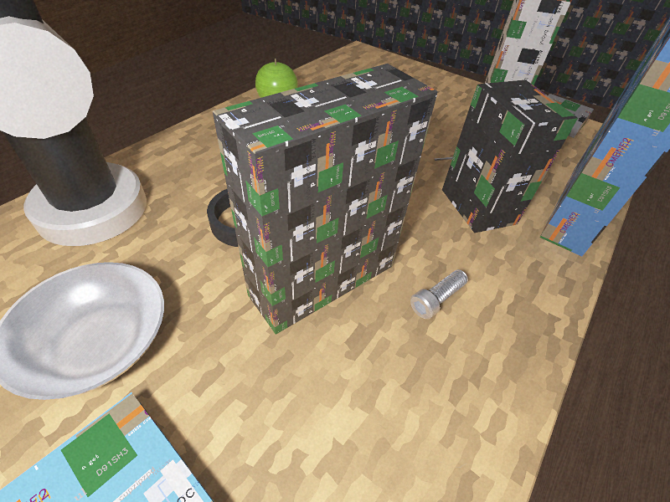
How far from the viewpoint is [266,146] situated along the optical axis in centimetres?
24.0

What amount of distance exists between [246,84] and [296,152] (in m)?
2.44

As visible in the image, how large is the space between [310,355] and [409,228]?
22.6 centimetres

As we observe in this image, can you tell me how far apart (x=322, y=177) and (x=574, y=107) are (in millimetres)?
661

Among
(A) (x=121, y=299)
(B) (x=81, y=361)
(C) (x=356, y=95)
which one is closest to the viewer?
(C) (x=356, y=95)

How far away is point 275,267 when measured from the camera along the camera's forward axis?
1.062ft

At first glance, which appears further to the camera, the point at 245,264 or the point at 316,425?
the point at 245,264

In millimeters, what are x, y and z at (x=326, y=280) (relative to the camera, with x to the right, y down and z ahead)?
(-9, 30, 391)

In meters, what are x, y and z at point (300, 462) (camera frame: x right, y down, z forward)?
(-0.029, 0.177, 0.321)

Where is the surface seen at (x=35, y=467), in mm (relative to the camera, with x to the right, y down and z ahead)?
(-224, 162, 287)

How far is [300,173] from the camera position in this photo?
27.0 centimetres

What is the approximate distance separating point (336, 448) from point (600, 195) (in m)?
0.40

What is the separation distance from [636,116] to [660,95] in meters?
0.02

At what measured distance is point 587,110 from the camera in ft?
2.33

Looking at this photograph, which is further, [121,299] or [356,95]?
[121,299]

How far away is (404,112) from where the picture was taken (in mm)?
297

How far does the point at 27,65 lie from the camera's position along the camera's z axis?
330mm

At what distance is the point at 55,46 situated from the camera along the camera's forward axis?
336mm

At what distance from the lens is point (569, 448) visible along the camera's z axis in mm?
1076

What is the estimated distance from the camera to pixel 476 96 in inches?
18.18

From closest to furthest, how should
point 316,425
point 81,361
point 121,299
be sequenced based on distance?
point 316,425, point 81,361, point 121,299

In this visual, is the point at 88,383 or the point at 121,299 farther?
the point at 121,299

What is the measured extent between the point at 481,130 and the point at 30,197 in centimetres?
55.3
